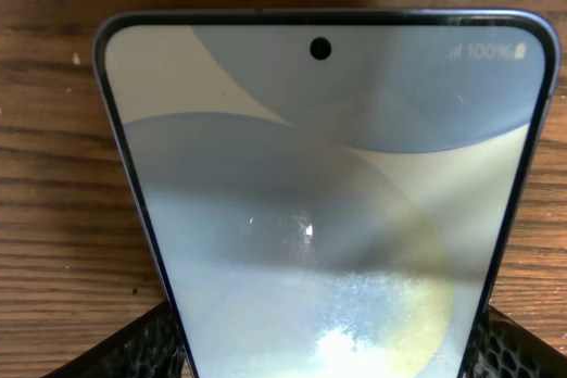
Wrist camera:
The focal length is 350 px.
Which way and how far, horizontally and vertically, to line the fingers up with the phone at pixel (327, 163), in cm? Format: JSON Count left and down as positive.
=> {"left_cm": 0.0, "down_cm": -4.8}
